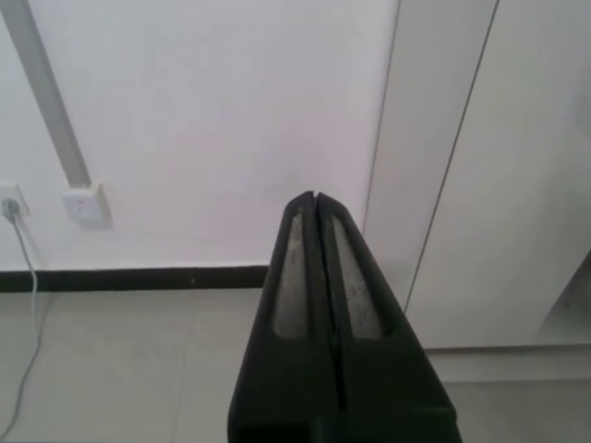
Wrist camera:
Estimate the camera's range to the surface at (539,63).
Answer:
about 15.1 inches
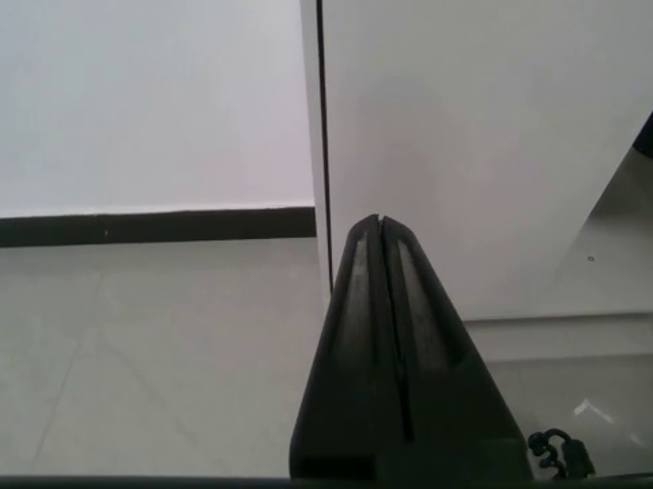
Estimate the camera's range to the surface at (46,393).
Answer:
about 21.9 inches
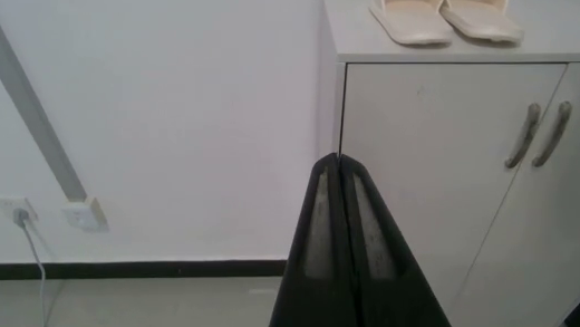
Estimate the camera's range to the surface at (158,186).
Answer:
about 29.6 inches
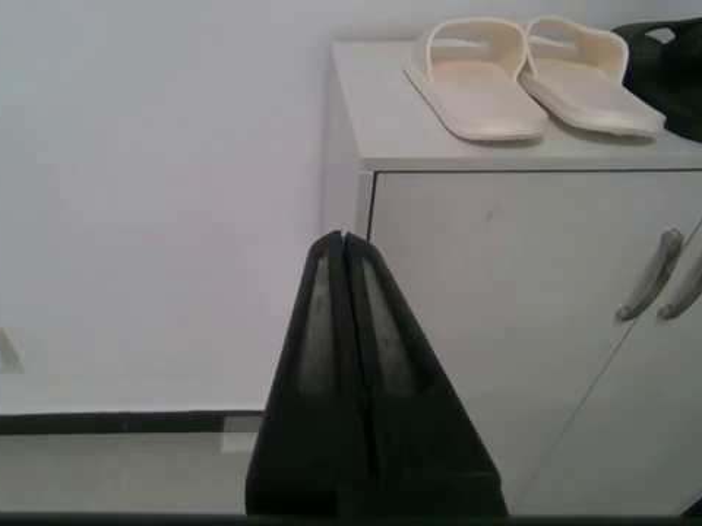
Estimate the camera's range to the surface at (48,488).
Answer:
about 28.5 inches
